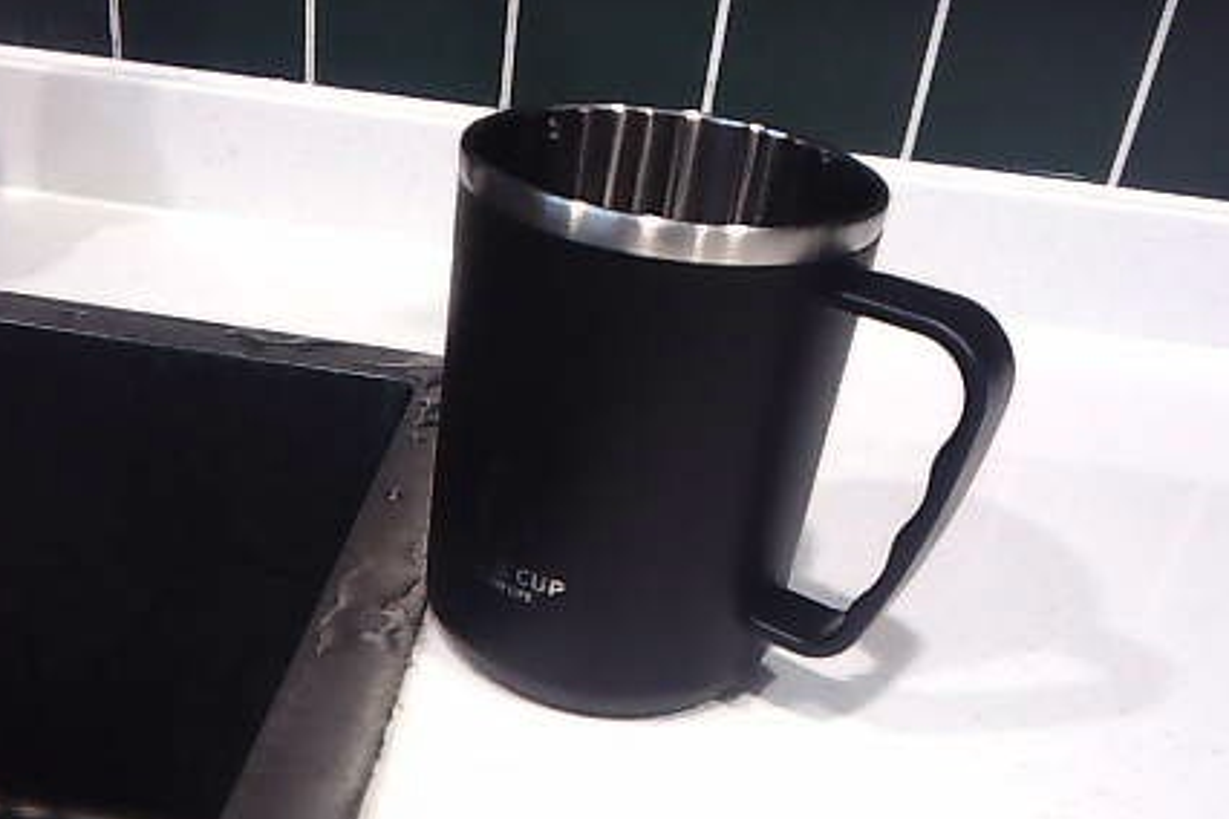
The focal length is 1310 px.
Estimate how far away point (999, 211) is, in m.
0.493
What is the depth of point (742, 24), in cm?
48.4
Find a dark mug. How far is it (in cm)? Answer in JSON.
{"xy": [662, 269], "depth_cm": 22.9}
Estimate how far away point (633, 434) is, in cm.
24.7
